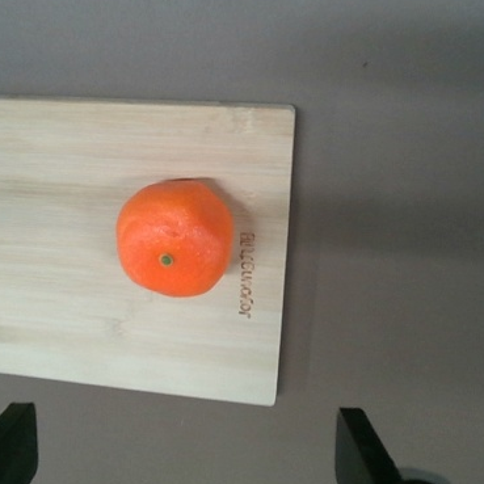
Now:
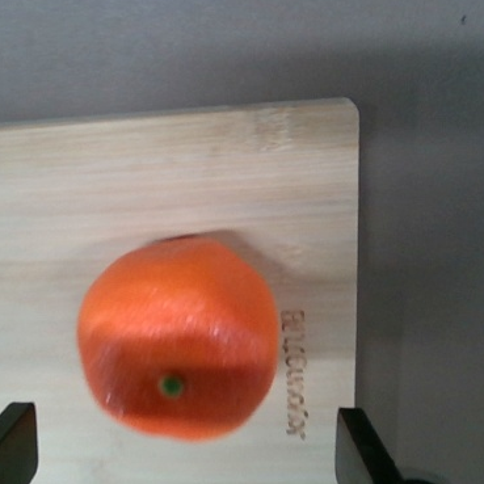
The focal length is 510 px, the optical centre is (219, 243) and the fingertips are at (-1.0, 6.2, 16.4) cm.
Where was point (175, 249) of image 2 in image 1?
[176, 185]
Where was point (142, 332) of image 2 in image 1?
[152, 229]
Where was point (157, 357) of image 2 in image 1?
[160, 244]
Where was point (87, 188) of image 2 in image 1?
[128, 143]
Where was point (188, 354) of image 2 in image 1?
[177, 244]
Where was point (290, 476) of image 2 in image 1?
[239, 343]
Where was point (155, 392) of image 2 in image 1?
[157, 262]
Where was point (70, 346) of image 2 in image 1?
[107, 241]
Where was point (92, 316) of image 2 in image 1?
[125, 218]
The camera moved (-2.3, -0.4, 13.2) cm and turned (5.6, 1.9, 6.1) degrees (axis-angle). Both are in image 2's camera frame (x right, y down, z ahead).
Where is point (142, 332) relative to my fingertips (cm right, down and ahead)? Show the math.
Match in image 1: (152, 229)
Lens distortion: small
Corrected for the turn = (152, 229) rotated by (-5.6, -1.9, -6.1) degrees = (136, 287)
Shift in y = 287 - 332 = -45 px
Pixels from centre = 287 - 243 = 44 px
Depth = (focal length * move down - pixels from centre * move ahead) / shift = (510 * (-0.4) - 44 * 13.2) / (-45) = (-204 - 580.8) / (-45) = -784.8 / (-45) = 17.4 cm
Right of the camera = (x - centre x) * depth / focal length = (142 - 219) * 17.4 / 510 = -2.6 cm
Down from the camera = (y - centre y) * depth / focal length = (332 - 243) * 17.4 / 510 = 3.0 cm
From the fingertips = (right, down, depth) - fingertips = (-2.6, 3.0, 17.4) - (-1.0, 6.2, 16.4) = (-1.6, -3.2, 1.0) cm
Would closing now pinch that exact spot? no
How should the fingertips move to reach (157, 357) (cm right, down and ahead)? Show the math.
Match in image 1: (160, 244)
Lens distortion: small
Corrected for the turn = (160, 244) rotated by (-5.6, -1.9, -6.1) degrees = (146, 301)
Shift in y = 301 - 357 = -56 px
Pixels from centre = 301 - 243 = 58 px
Depth = (focal length * move down - pixels from centre * move ahead) / shift = (510 * (-0.4) - 58 * 13.2) / (-56) = (-204 - 765.6) / (-56) = -969.6 / (-56) = 17.3 cm
Right of the camera = (x - centre x) * depth / focal length = (157 - 219) * 17.3 / 510 = -2.1 cm
Down from the camera = (y - centre y) * depth / focal length = (357 - 243) * 17.3 / 510 = 3.9 cm
From the fingertips = (right, down, depth) - fingertips = (-2.1, 3.9, 17.3) - (-1.0, 6.2, 16.4) = (-1.1, -2.3, 0.9) cm
Would closing now pinch that exact spot? no
